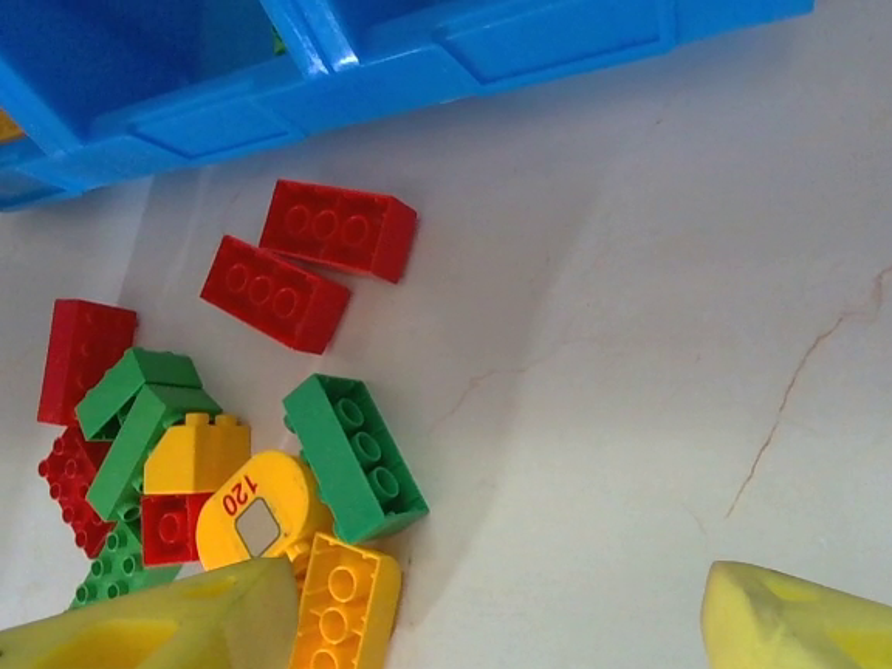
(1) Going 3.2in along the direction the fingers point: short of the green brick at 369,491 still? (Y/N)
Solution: Y
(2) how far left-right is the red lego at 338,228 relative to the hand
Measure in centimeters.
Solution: Looks like 6.7cm left.
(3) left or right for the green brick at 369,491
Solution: Left, as far as I can tell.
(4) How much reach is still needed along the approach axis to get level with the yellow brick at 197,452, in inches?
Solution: Approximately 5.6in.
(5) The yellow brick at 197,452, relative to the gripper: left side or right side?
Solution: I'd say left.
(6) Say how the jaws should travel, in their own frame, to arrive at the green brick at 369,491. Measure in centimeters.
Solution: It's 4.6cm left, 6.3cm down and 10.5cm forward.
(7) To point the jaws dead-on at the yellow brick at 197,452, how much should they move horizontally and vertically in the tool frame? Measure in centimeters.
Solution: Move 12.8cm left and 7.4cm down.
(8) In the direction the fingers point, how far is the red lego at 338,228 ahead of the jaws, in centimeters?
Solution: About 18.0cm along the axis.
